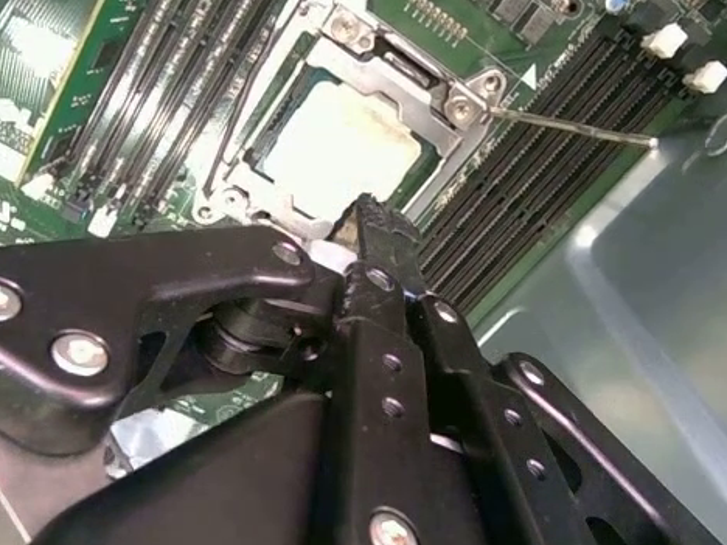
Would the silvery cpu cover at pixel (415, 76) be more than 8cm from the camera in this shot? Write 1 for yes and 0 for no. 1
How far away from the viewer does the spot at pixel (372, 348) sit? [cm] 9cm.
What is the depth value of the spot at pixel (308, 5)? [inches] 7in.
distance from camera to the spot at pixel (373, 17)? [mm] 191mm.
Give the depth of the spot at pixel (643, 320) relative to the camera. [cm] 19cm.
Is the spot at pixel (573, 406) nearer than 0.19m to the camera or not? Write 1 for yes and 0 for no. 1
